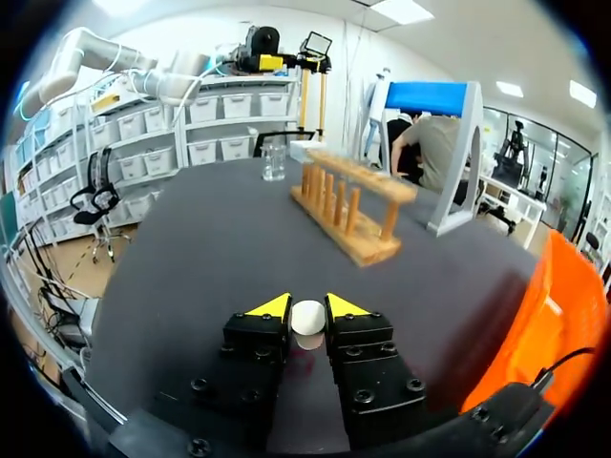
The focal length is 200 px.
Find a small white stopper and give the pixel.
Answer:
(307, 319)

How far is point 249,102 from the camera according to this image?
5.176ft

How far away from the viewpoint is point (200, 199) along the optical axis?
37.9cm

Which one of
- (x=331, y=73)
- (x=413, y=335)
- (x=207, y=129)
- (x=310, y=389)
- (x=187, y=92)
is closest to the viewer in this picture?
(x=310, y=389)

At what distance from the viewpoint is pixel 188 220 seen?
11.80 inches

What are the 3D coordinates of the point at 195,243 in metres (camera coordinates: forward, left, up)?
(0.244, 0.157, -0.028)

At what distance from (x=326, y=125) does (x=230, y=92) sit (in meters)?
1.325

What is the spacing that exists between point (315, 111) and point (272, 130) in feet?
2.131

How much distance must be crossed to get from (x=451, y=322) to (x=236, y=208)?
36.0cm

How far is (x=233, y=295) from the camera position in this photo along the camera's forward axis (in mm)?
176

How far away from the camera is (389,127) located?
1.584 meters

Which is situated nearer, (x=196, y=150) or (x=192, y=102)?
(x=192, y=102)

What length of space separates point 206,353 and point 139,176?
2.136m

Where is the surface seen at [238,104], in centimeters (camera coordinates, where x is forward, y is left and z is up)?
(154.6, 66.0, 109.6)

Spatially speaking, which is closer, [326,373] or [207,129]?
[326,373]

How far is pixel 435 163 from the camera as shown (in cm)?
109.5

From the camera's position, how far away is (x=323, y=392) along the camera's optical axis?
0.101 m

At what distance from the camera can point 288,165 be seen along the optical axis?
25.38 inches
